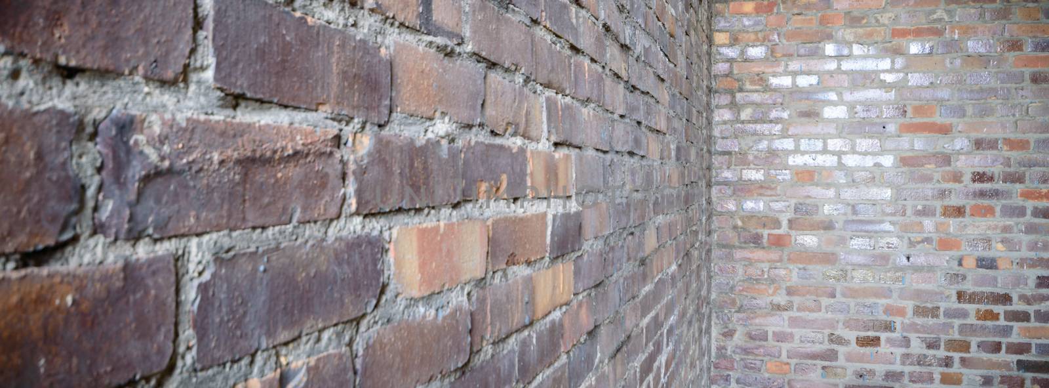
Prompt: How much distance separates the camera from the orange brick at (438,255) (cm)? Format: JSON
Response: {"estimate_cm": 78}

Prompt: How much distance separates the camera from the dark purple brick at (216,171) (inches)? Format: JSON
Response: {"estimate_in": 21}

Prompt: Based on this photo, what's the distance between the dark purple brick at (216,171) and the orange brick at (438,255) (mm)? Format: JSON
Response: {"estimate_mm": 298}

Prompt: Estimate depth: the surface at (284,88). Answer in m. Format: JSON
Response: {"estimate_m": 0.58}

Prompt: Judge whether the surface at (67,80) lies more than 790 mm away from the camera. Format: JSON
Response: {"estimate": false}

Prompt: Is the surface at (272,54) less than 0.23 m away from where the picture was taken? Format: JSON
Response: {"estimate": false}

